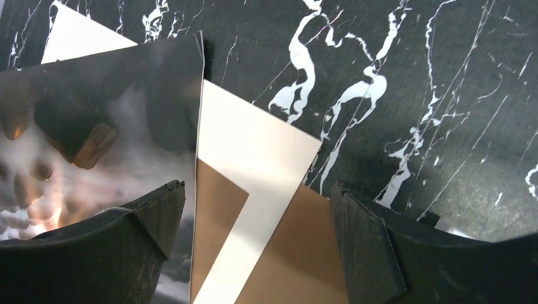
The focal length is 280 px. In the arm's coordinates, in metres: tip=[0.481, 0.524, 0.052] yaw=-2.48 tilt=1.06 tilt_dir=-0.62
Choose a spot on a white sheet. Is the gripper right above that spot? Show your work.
White sheet: pixel (260, 152)
Where the gripper would land: (272, 187)
Gap right in the image ≈ -0.008 m
Gap up in the image ≈ 0.023 m
Image right, in the arm's axes = (cos(yaw), sin(yaw)) = (cos(-2.48), sin(-2.48)) = (-0.789, -0.614)
Image up, in the arm's axes = (-sin(yaw), cos(yaw)) = (0.614, -0.789)
Move = gap right × image right + gap up × image up = -0.008 × (-0.789, -0.614) + 0.023 × (0.614, -0.789) = (0.020, -0.013) m
Goal = tip + move = (0.481, 0.524) + (0.020, -0.013) = (0.501, 0.511) m
Distance to move = √(0.020² + (-0.013)²) = 0.024 m
Lined up (within 0.02 m)? 0.024 ≥ 0.02, so no
